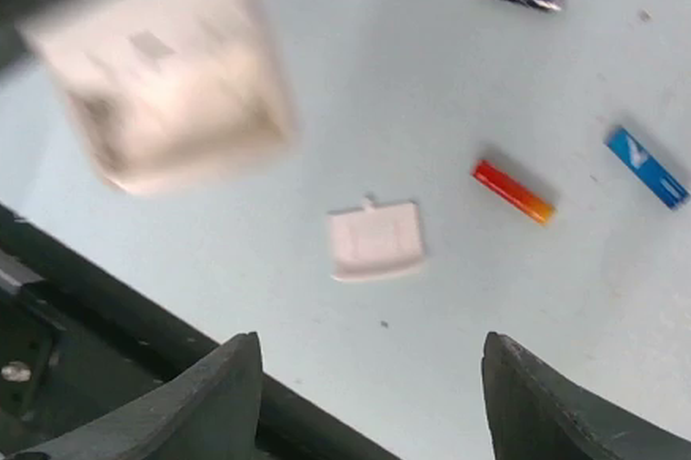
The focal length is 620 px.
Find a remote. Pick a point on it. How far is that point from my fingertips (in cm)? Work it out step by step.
Where the fingertips would meet: at (370, 347), depth ~ 14.9 cm
Remote: at (163, 68), depth ~ 14.3 cm
Ahead = object depth - fingertip depth = 14.3 - 14.9 = -0.6 cm
Right of the fingertips ~ -4.8 cm
Down from the fingertips ~ -6.5 cm
Total distance = sqrt(ahead**2 + right**2 + down**2) = sqrt((-0.6)**2 + (-4.8)**2 + (-6.5)**2) = 8.1 cm
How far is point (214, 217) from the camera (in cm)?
35.0
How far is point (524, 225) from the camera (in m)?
0.299
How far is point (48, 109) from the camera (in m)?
0.375
